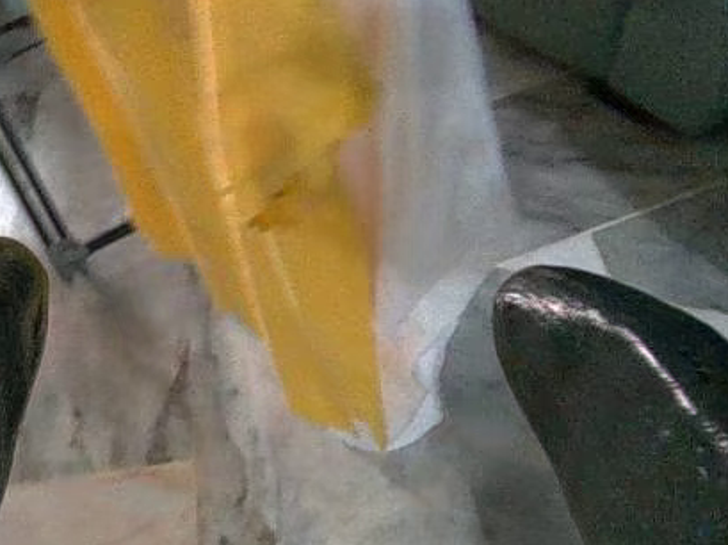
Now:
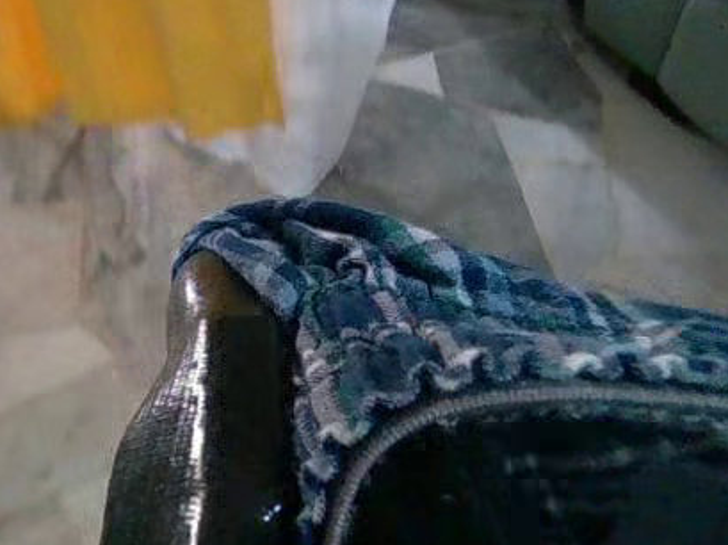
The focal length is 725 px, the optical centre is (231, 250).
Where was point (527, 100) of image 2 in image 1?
[725, 288]
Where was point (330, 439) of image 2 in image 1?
moved
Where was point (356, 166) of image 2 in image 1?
hidden
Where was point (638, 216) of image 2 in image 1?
out of view
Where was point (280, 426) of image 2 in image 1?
on the gripper
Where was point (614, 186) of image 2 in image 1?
out of view
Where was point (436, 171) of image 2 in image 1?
hidden
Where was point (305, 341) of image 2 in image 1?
moved
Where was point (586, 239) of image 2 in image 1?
out of view
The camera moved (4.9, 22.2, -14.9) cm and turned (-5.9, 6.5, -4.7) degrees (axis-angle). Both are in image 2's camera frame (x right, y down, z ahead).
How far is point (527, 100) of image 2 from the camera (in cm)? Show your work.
Same point in image 1: (725, 288)
Lens distortion: small
Corrected for the turn = (725, 288) rotated by (5.9, -6.5, 4.7) degrees = (610, 248)
Disparity in y = 248 − 100 = 148 px
Pixels from centre = 248 − 250 = -2 px
Depth = (focal length × move down − pixels from centre × move ahead) ÷ disparity = (725 × 22.2 − (-2) × (-14.9)) ÷ 148 = (16095 − 29.8) ÷ 148 = 16065.2 ÷ 148 = 108.5 cm
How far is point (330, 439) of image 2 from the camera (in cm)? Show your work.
Same point in image 1: it moved, so can't triangulate
Depth by eye ≈ 5.9 cm
